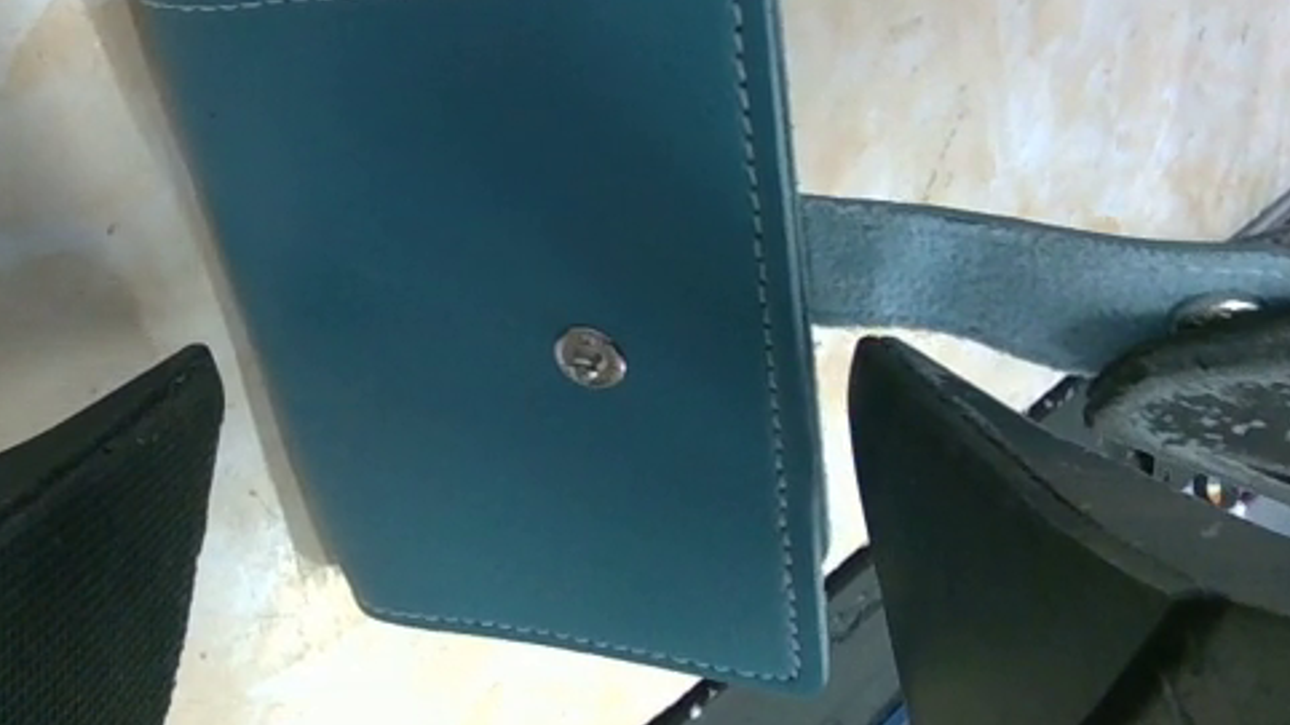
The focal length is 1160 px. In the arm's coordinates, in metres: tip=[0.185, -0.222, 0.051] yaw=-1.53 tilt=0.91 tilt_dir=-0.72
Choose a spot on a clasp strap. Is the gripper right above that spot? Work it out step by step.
Clasp strap: at (996, 287)
Spot straight below the gripper: (543, 367)
Error right in the image ≈ 0.030 m
Error up in the image ≈ 0.016 m
Image right, in the arm's axes = (cos(yaw), sin(yaw)) = (cos(-1.53), sin(-1.53)) = (0.041, -0.999)
Image up, in the arm's axes = (-sin(yaw), cos(yaw)) = (0.999, 0.041)
Move = error right × image right + error up × image up = 0.030 × (0.041, -0.999) + 0.016 × (0.999, 0.041) = (0.017, -0.029) m
Goal = tip + move = (0.185, -0.222) + (0.017, -0.029) = (0.202, -0.251) m
Distance to move = √(0.017² + (-0.029)²) = 0.034 m
Lined up (within 0.02 m)? 0.034 ≥ 0.02, so no
